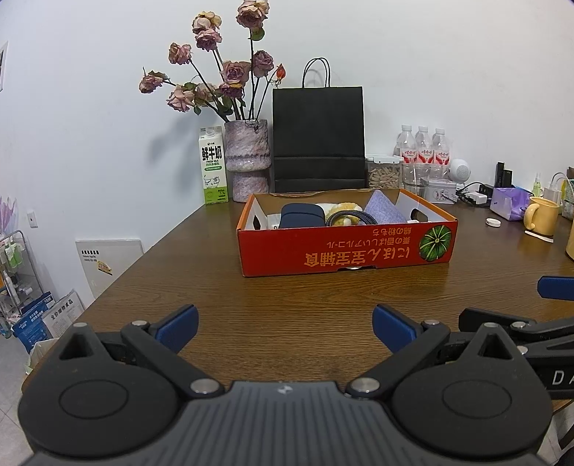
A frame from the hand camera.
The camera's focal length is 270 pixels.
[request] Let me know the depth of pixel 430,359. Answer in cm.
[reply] 7.3 cm.
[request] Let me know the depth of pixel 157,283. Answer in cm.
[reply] 38.1 cm.
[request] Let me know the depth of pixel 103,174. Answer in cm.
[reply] 92.1 cm.
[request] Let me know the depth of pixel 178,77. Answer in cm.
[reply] 78.0 cm.
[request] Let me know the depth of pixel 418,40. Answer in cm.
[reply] 66.9 cm.
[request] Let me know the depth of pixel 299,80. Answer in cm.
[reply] 76.7 cm.
